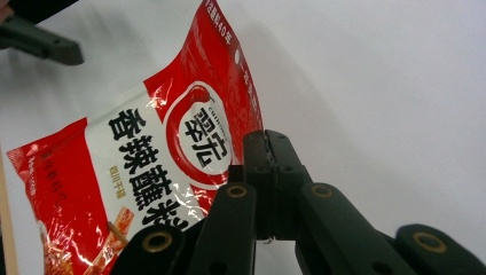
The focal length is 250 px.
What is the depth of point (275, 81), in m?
0.194
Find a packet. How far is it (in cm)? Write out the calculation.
Pixel: (125, 173)
Opposite edges: (40, 235), (249, 73)
Size in the image = √((249 - 40)² + (235 - 73)²) = 264 px
Actual size ≈ 17.9 cm
Depth = focal length · actual size / size in the image = 250 · 17.9 / 264 = 17.0 cm
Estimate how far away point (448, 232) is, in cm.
13.7
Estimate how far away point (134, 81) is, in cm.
22.6
